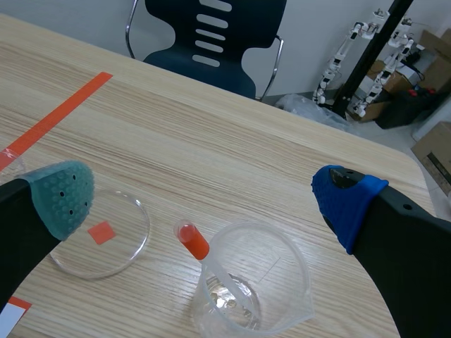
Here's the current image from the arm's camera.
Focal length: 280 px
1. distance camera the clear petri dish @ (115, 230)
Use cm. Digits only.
27.3
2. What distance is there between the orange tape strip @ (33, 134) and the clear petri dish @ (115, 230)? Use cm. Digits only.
16.7
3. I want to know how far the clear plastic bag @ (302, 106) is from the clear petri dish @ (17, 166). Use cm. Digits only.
142.1
